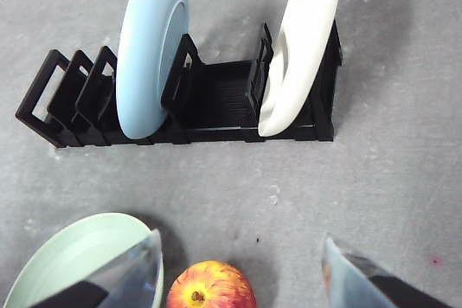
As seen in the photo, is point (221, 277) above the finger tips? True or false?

False.

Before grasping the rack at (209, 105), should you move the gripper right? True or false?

false

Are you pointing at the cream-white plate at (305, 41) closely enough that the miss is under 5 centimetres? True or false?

false

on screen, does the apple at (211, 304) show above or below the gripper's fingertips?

In the image, the apple at (211, 304) is below the gripper's fingertips.

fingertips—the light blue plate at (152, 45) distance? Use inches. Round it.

About 11 inches.

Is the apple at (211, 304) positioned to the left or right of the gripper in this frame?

Confirmed: left.

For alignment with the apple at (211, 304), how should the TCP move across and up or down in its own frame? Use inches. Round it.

Move the gripper 1 inch left and 5 inches down.

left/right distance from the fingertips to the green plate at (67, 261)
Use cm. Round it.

It comes to 20 centimetres left.

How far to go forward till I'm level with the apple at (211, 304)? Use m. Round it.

0.13 metres from the fingertips.

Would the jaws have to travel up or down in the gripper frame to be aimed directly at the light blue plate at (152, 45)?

It's up in the gripper's frame.

